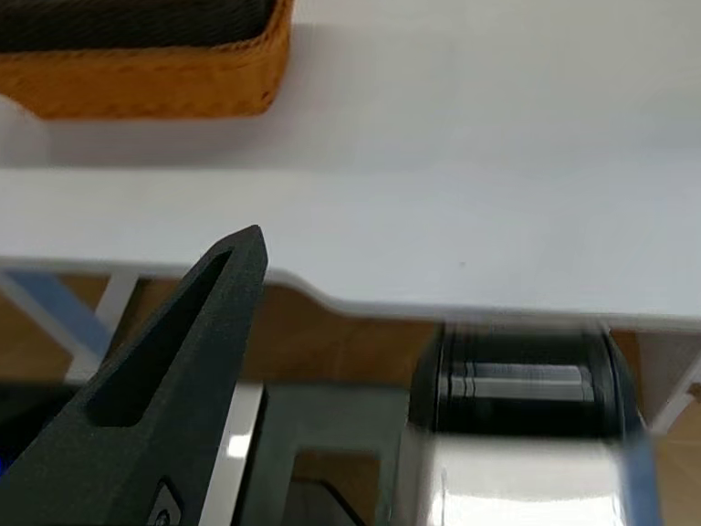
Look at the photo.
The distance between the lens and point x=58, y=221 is 527 millimetres.
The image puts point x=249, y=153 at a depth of 550 millimetres.
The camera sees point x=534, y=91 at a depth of 550 millimetres.
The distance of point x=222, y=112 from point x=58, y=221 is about 167 millimetres.
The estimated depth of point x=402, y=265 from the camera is 446 millimetres.
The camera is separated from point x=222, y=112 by 570 millimetres.
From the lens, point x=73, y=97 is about 563 millimetres away.
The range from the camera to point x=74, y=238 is 512 millimetres.
